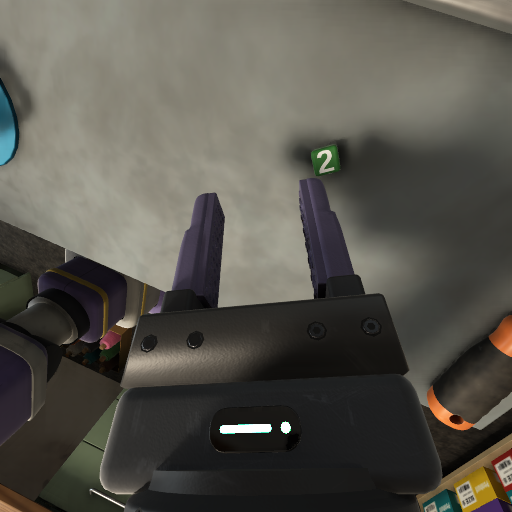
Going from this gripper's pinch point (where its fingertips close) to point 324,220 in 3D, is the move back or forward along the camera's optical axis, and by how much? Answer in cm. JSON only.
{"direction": "back", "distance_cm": 2.8}

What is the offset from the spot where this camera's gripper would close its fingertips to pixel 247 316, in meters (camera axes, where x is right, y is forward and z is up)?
(-0.004, -0.057, -0.044)

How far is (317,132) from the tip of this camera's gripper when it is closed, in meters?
0.08

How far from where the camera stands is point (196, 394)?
6.1 centimetres

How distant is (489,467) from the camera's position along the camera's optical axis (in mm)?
1218

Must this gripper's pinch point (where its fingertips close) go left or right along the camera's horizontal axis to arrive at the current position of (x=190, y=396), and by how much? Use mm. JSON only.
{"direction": "left", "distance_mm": 17}

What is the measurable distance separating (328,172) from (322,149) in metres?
0.01

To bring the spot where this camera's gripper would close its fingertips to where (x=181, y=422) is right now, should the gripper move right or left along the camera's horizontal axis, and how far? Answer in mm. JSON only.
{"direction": "left", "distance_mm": 18}

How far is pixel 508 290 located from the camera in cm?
18.2

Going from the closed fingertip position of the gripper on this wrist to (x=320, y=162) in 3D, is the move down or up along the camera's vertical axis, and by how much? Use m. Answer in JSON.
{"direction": "up", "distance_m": 0.031}

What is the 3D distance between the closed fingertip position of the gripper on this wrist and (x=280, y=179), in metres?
0.07

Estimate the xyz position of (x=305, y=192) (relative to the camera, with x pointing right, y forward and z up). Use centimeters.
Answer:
(2.1, 11.2, 2.7)

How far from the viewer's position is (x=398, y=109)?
6.11 inches

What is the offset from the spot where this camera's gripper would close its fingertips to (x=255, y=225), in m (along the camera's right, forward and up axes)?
(-0.002, 0.082, -0.003)

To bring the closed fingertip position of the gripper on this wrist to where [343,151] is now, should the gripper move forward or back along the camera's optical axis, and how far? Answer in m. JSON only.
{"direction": "forward", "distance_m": 0.044}

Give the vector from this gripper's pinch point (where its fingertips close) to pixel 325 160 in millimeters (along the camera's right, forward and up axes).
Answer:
(41, 35, 31)

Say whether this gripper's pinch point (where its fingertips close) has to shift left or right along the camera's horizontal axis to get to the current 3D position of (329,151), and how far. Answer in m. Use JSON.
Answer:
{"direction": "right", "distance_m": 0.043}

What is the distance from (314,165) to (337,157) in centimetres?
1.4

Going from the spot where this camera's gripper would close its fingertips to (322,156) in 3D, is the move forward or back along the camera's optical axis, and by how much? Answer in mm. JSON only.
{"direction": "forward", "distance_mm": 34}

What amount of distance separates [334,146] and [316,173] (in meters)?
0.02
